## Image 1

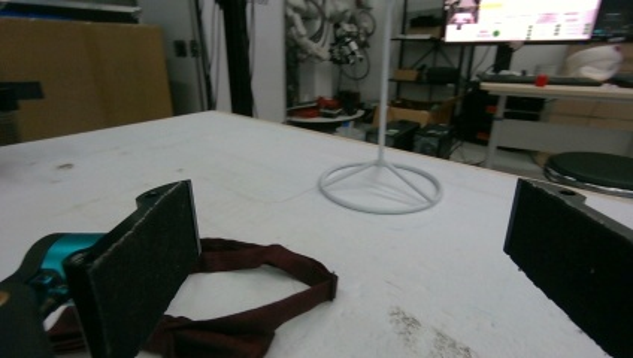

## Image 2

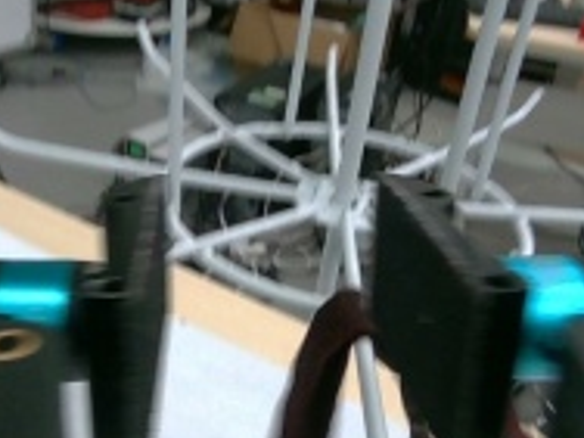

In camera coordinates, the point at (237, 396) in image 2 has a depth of 0.39 meters.
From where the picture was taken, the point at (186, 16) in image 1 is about 2.06 meters away.
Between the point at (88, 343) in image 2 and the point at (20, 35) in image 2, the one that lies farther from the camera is the point at (20, 35) in image 2.
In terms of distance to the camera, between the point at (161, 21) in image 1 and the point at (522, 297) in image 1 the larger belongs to the point at (161, 21) in image 1.
